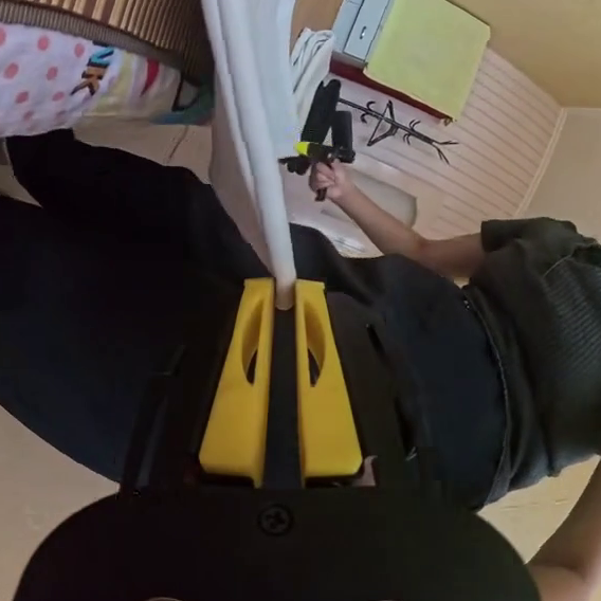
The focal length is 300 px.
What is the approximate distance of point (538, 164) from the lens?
2.73 m

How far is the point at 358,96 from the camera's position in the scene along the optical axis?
2.48 m

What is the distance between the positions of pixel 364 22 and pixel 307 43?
6.014 feet

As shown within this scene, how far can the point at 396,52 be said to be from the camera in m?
2.00

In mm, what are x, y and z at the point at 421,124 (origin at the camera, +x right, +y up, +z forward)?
(1279, 1806, 2633)

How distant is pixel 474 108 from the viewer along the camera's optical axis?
8.157 feet

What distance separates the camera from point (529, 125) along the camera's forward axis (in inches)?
98.48

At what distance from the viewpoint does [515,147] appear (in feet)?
8.74

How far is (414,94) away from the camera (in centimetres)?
222.2

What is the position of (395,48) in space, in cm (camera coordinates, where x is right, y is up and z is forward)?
(86.4, 219.7, 197.8)

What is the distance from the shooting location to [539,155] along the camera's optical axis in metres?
2.67

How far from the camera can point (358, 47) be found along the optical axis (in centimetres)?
190.3

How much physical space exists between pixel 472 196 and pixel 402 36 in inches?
75.22

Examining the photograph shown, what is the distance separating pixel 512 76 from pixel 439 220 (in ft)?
6.40

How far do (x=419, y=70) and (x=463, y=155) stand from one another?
1.11 metres

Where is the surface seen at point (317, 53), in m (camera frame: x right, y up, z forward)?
(0.069, 0.835, 0.803)

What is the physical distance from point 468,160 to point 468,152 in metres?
0.08
